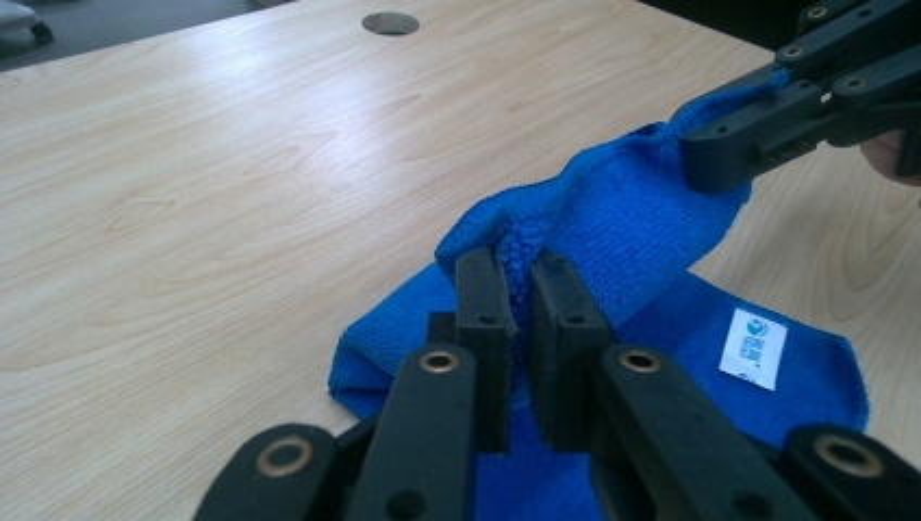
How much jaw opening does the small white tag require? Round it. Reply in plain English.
From the image, the width of the small white tag is estimated at 2 centimeters.
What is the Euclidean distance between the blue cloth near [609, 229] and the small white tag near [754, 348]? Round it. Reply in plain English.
Taking depth into account, the blue cloth and the small white tag are 13 centimeters apart.
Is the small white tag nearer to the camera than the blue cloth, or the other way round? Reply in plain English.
Of the two, the blue cloth and the small white tag, the one nearest the camera is the blue cloth.
